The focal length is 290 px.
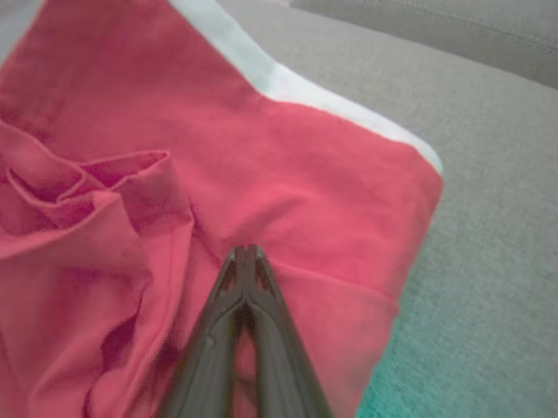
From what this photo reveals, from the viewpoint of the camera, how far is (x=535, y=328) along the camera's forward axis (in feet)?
0.400

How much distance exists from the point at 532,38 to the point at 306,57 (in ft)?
0.950

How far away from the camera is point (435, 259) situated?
0.453ft

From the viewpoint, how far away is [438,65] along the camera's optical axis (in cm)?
24.6

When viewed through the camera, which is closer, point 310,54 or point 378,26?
point 310,54

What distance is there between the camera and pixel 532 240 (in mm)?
146

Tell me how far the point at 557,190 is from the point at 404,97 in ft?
0.338

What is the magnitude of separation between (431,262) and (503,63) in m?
0.355

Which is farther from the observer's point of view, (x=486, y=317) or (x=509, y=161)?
(x=509, y=161)

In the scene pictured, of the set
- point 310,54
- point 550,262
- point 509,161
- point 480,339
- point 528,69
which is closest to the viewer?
point 480,339

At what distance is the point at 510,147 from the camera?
0.185 meters

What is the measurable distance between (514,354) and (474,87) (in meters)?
0.190

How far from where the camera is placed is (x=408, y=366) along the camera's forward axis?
0.369 ft

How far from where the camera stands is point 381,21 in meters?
0.409

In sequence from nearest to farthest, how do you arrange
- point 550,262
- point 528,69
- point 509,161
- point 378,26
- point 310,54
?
point 550,262 < point 509,161 < point 310,54 < point 528,69 < point 378,26

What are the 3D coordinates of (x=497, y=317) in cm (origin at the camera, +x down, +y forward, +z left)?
(4.5, 12.4, -9.0)

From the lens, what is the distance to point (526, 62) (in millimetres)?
358

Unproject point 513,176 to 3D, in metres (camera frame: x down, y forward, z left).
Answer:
(-0.017, 0.170, -0.127)

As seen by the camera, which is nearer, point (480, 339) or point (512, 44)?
point (480, 339)

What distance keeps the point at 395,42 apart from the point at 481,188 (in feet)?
0.564

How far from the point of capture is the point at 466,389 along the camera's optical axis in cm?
10.8

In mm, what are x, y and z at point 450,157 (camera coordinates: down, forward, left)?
(-29, 177, -97)

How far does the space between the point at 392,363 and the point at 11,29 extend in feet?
1.446
